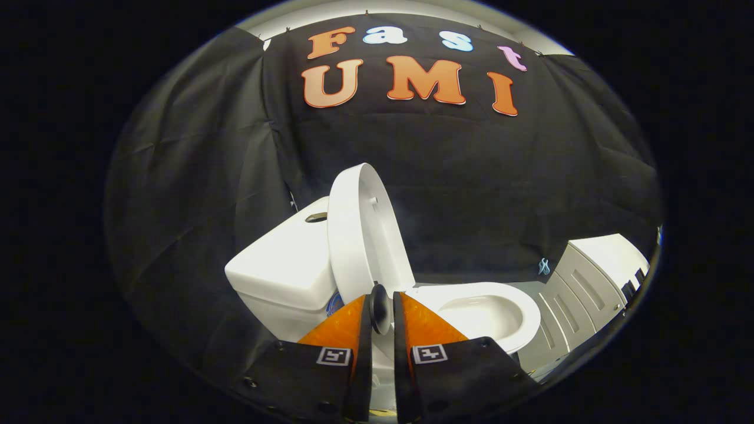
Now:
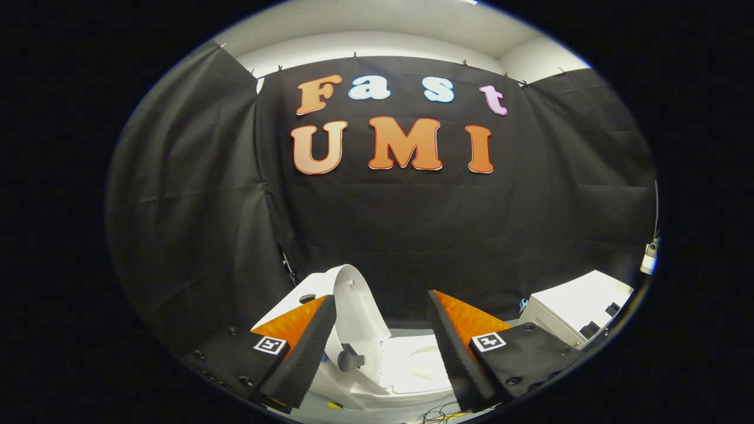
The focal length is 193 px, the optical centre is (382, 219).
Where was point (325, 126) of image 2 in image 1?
[339, 64]
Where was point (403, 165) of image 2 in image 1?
[424, 97]
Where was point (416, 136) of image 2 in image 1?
[436, 74]
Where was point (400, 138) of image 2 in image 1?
[420, 73]
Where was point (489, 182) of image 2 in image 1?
[513, 124]
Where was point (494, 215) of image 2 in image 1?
[519, 159]
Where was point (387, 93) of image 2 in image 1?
[404, 39]
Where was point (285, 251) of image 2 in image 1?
[293, 191]
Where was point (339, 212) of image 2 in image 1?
[354, 145]
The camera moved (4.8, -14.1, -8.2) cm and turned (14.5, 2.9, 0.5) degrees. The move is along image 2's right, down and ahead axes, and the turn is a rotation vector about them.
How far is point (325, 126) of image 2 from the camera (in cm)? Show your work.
In image 1: (339, 64)
Lens distortion: too large to triangulate
Estimated depth ≈ 95.9 cm
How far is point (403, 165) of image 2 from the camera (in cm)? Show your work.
In image 1: (424, 97)
Lens distortion: too large to triangulate
Estimated depth ≈ 99.6 cm
